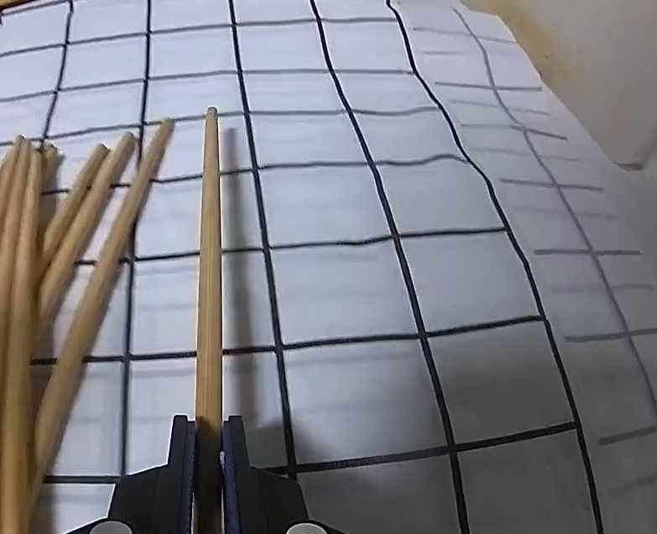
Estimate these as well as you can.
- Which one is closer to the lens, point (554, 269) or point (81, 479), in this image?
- Point (81, 479) is closer.
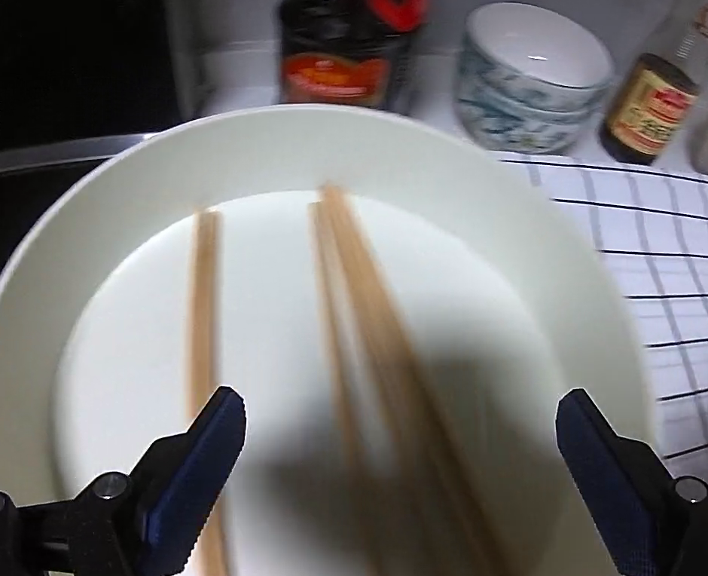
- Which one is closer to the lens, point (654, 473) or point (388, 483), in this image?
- Point (654, 473) is closer.
